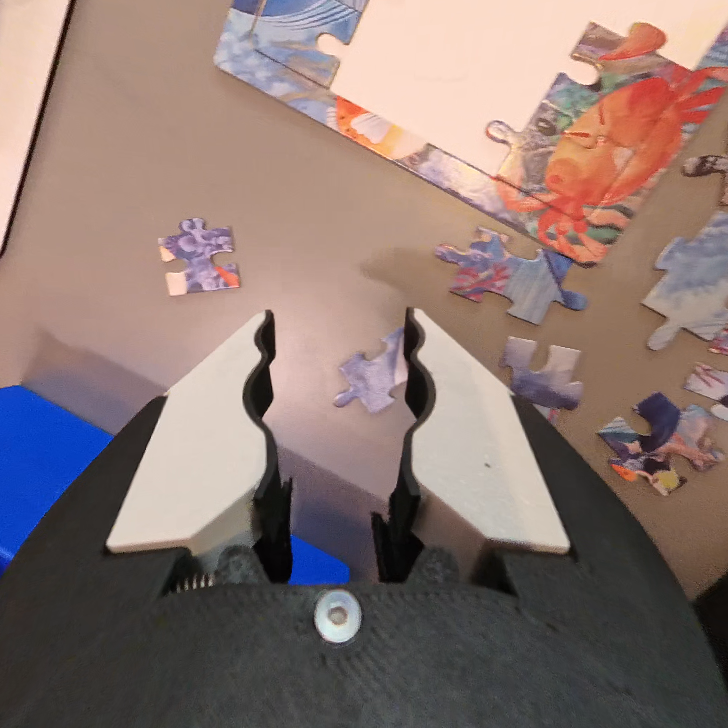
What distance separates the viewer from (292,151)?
0.192 metres

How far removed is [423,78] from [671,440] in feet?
0.700

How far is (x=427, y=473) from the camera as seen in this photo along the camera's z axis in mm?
74

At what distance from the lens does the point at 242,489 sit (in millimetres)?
69

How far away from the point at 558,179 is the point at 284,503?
23.3 cm

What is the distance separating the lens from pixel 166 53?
189 mm

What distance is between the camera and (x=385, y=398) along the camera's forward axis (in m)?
0.218

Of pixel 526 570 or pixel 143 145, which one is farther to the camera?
pixel 143 145

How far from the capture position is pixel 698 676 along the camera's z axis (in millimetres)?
51

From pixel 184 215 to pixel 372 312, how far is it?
12.2cm

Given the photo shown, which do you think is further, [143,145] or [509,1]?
[143,145]

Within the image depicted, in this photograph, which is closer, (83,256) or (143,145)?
(143,145)

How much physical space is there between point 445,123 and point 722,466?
214mm

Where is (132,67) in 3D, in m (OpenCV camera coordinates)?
(-0.127, -0.161, 0.193)

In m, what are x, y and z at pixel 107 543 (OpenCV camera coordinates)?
(-0.042, 0.029, 0.059)

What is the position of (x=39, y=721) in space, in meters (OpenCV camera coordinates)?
(-0.035, 0.039, 0.040)

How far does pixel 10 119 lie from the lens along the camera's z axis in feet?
0.677

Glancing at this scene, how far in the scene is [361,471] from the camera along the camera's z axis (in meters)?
0.232

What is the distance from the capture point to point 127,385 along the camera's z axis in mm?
243

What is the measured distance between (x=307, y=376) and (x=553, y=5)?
8.09 inches

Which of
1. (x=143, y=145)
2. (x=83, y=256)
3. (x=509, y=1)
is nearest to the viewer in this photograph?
(x=509, y=1)

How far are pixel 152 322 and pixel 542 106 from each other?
23.8 cm

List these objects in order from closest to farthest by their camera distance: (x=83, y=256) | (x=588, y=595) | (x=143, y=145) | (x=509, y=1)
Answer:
(x=588, y=595)
(x=509, y=1)
(x=143, y=145)
(x=83, y=256)
